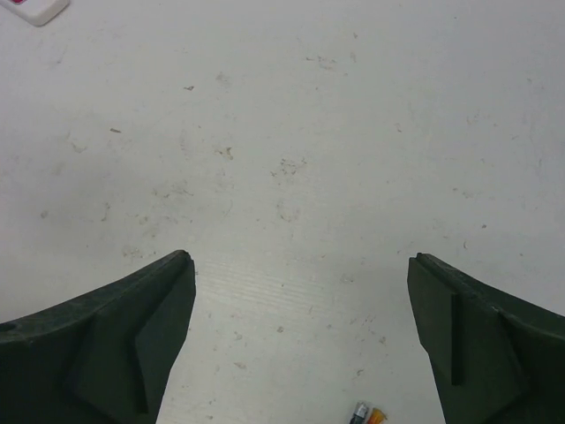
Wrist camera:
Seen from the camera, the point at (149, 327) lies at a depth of 10.9 cm.
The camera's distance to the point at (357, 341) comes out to 33.2 cm.
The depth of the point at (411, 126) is 40.7 cm.
